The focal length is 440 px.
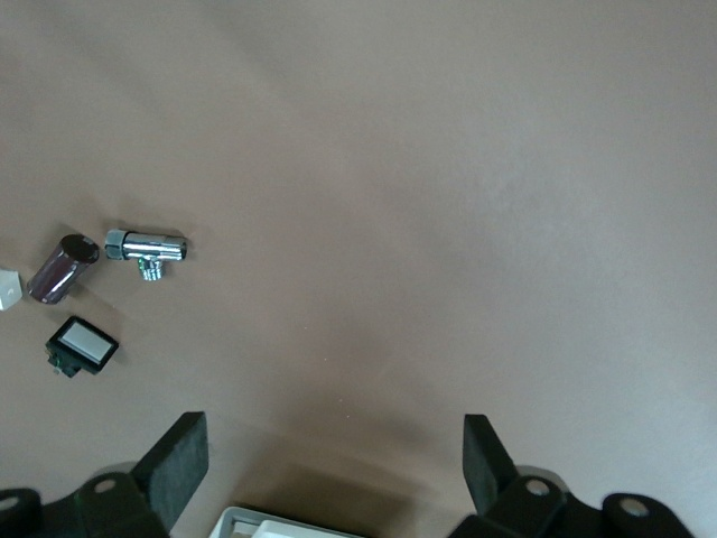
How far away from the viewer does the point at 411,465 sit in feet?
1.695

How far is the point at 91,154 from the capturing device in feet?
1.050

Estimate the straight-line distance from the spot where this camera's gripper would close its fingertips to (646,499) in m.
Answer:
0.101

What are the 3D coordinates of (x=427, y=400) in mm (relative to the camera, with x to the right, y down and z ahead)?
(69, 134, 458)

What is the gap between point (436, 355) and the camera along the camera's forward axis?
424 mm

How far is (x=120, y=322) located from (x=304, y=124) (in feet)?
0.842

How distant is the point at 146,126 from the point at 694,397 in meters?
0.578

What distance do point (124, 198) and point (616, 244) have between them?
40.1cm

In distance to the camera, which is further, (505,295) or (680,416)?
(680,416)

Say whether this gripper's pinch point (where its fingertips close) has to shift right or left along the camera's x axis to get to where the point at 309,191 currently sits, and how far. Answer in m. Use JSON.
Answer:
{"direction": "left", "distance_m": 0.030}

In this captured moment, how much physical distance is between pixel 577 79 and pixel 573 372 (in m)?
0.281

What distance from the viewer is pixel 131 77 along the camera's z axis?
0.960 feet

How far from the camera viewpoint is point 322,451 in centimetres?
50.3

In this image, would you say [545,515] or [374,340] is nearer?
[545,515]

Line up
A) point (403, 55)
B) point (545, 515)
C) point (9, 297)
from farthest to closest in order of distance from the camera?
1. point (9, 297)
2. point (403, 55)
3. point (545, 515)

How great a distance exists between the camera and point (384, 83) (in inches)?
11.59

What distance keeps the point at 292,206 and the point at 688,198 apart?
311mm

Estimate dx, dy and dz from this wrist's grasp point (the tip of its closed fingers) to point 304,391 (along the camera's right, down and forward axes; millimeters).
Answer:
(-50, 60, 286)

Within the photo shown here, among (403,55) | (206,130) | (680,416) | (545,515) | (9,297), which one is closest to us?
(545,515)

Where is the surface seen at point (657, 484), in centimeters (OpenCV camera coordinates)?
(36.9, 26.4, 53.8)

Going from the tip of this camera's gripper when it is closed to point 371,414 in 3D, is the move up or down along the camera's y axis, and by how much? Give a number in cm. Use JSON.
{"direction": "down", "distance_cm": 8.9}

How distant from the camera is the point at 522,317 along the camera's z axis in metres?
0.399

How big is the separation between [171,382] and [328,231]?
0.793ft

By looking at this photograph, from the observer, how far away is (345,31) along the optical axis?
10.95 inches

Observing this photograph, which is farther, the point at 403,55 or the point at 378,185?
the point at 378,185

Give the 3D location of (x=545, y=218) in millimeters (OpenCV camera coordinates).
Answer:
(147, -45, 347)

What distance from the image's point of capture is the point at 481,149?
318 millimetres
